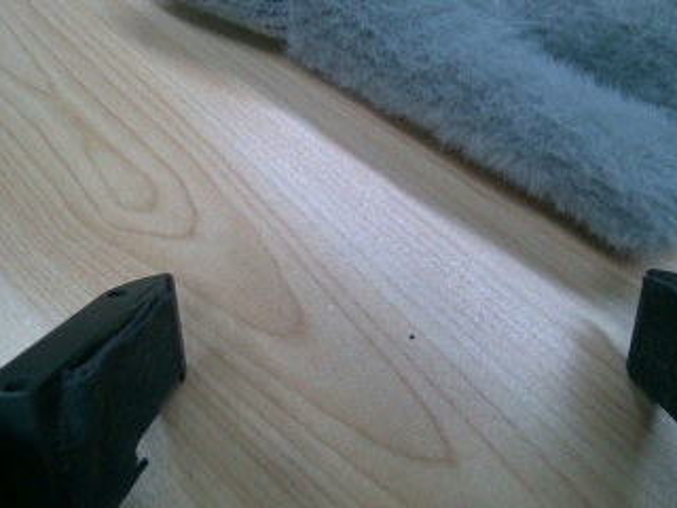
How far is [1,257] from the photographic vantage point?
0.11m

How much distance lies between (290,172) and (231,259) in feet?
0.09

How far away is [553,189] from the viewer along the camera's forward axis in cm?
10.8

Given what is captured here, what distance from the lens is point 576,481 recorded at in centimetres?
8.5

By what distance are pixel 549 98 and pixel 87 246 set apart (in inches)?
4.53

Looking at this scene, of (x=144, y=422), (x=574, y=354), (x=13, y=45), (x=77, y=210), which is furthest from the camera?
(x=13, y=45)

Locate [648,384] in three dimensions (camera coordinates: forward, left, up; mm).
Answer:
(77, -54, -23)

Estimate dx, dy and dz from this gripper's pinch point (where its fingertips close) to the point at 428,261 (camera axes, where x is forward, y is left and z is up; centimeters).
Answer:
(-0.5, -0.6, 0.5)

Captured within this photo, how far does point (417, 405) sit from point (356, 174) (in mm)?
59

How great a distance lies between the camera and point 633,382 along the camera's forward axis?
92mm

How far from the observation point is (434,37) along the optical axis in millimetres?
112

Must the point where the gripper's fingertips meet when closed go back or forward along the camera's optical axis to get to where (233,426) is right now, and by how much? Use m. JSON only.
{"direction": "back", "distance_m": 0.021}

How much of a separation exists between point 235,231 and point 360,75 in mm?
55

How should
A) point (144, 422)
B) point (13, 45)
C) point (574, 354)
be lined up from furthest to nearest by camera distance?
point (13, 45)
point (574, 354)
point (144, 422)

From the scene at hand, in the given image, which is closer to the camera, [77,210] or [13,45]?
[77,210]

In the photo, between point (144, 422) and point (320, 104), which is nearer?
point (144, 422)

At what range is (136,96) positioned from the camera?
134 millimetres

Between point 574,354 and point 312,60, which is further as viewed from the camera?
point 312,60

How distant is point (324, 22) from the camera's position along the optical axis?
122 mm

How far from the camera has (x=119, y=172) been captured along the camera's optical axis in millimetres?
122

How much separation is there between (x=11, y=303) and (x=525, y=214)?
121mm

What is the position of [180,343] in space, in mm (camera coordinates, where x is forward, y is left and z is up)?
(88, 29, -17)

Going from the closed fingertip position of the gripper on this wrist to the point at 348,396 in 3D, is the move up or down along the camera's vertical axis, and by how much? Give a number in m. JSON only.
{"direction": "down", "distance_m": 0.022}

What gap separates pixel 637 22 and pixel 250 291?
0.11 m

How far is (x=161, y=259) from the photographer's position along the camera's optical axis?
0.358 ft

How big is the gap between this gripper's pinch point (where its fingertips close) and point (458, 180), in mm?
30

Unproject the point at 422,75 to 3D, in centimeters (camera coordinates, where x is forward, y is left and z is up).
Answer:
(11.5, -2.1, 4.5)
